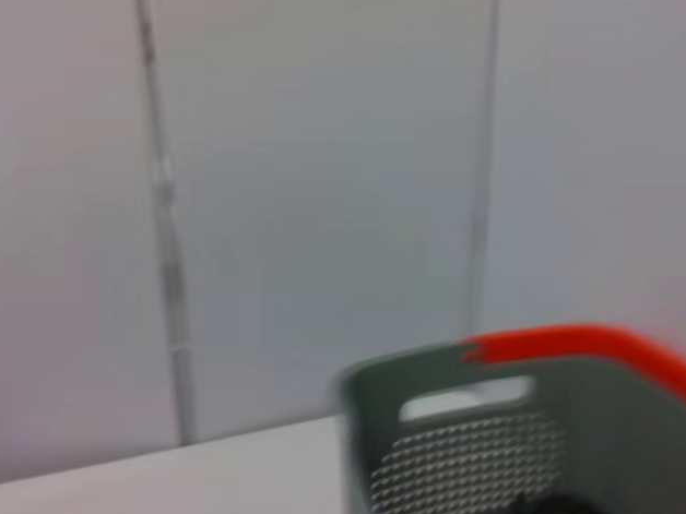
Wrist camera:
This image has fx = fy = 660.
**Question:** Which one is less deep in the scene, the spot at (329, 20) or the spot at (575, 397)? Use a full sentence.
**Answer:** Of the spot at (329, 20) and the spot at (575, 397), the lower depth value goes to the spot at (575, 397).

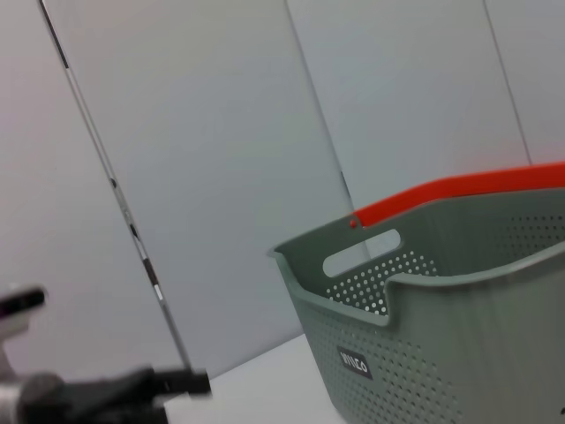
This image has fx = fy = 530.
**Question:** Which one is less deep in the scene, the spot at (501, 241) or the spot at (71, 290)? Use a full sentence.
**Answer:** Of the spot at (501, 241) and the spot at (71, 290), the lower depth value goes to the spot at (501, 241).

